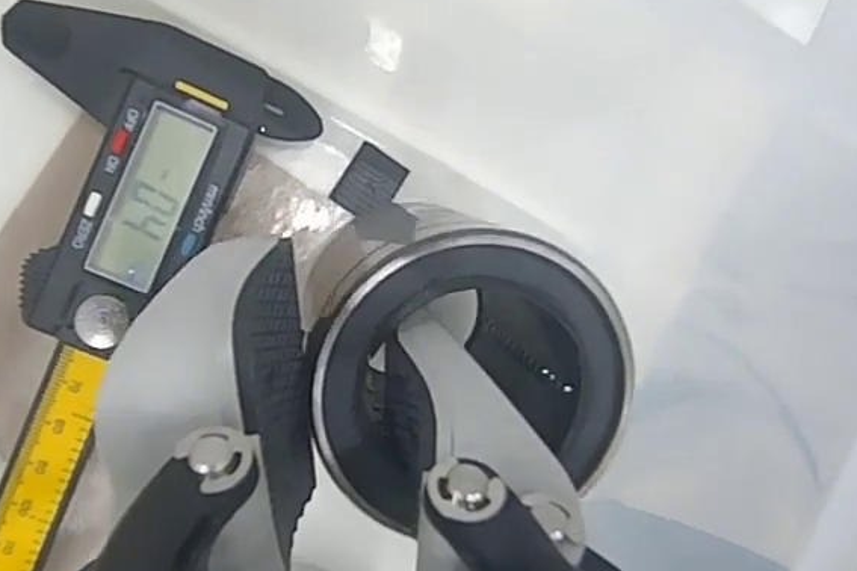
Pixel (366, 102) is 0mm above the table.
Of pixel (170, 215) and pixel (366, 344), pixel (366, 344) is higher.
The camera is 181mm above the table.
